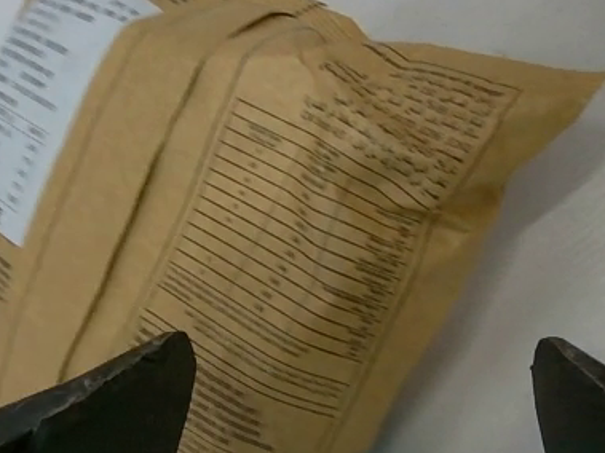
<question>What's the depth to the large tan-gold crinkled chip bag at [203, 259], in metres? Format: JSON</question>
<answer>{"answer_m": 0.174}</answer>
<question>lateral offset of the large tan-gold crinkled chip bag from the gripper fingers, in metres? Format: JSON Positive means right.</question>
<answer>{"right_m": -0.045}</answer>
